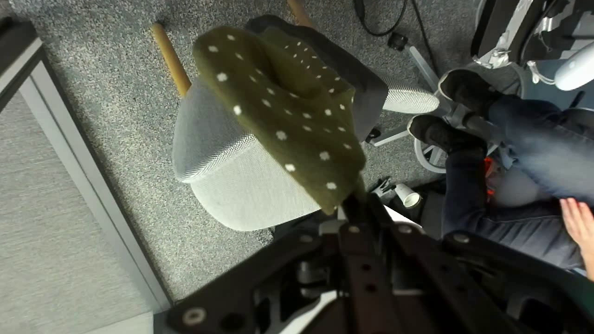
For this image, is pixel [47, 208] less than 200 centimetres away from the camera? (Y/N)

Y

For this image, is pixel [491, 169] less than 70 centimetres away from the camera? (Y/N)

N

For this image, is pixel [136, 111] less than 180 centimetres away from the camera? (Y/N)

Y

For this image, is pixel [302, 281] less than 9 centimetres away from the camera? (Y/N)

N

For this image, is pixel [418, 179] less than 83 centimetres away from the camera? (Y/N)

N

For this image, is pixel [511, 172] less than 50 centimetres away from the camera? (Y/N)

N

